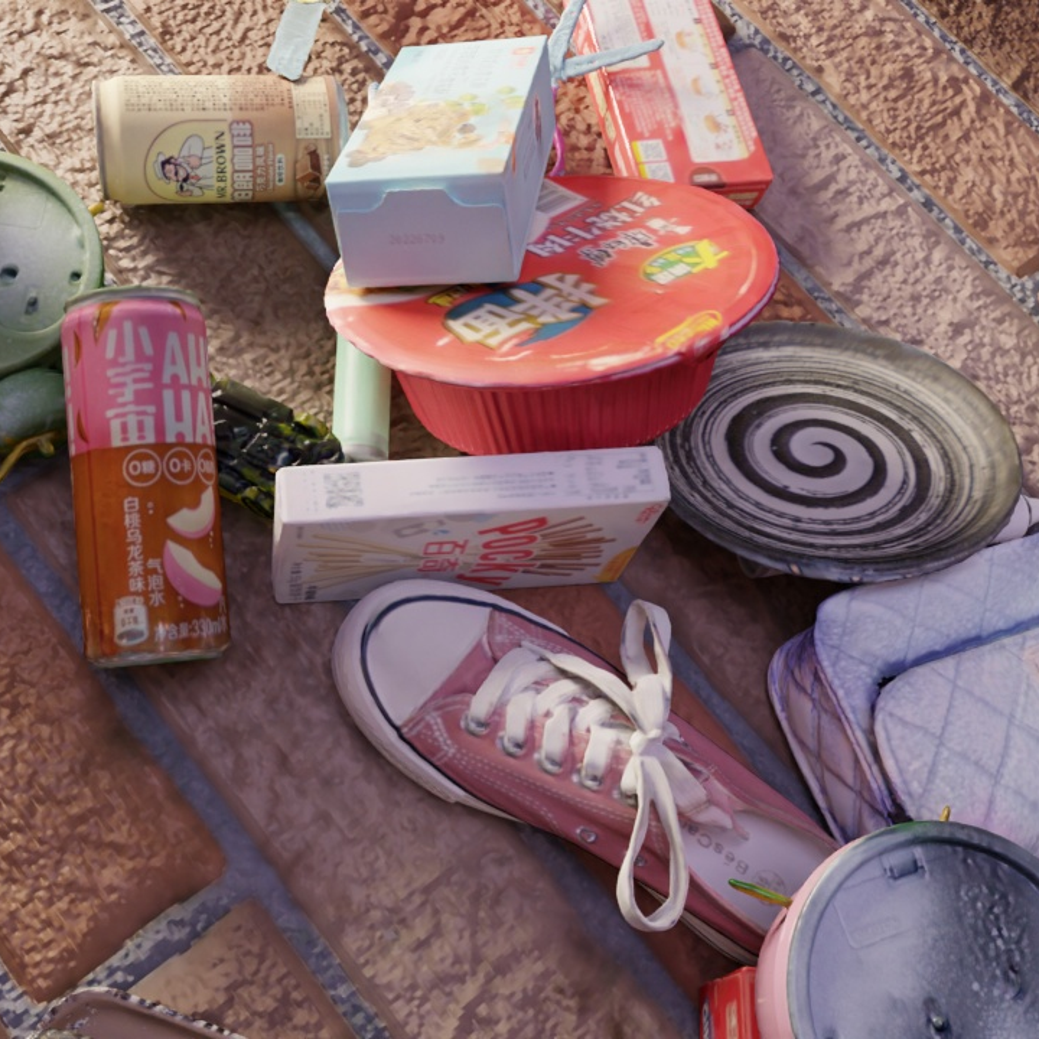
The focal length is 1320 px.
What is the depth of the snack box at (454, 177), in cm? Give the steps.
Edges: (440, 43), (440, 285)
True span: about 10.9 cm
Span in pixels = 285 - 43 = 242 px
Distance = focal length * true span / span in pixels = 1320 * 10.9 / 242 = 59.5 cm
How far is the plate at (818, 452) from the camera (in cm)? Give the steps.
Edges: (664, 452), (1020, 452)
True span: about 16.4 cm
Span in pixels = 1020 - 664 = 356 px
Distance = focal length * true span / span in pixels = 1320 * 16.4 / 356 = 60.8 cm
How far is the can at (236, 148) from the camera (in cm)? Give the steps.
Edges: (97, 138), (348, 133)
True span: about 12.0 cm
Span in pixels = sqrt((348 - 97)^2 + (138 - 133)^2) = 251 px
Distance = focal length * true span / span in pixels = 1320 * 12.0 / 251 = 63.1 cm
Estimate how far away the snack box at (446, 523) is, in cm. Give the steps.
Edges: (273, 536), (664, 511)
True span: about 16.3 cm
Span in pixels = sqrt((664 - 273)^2 + (536 - 511)^2) = 392 px
Distance = focal length * true span / span in pixels = 1320 * 16.3 / 392 = 54.9 cm
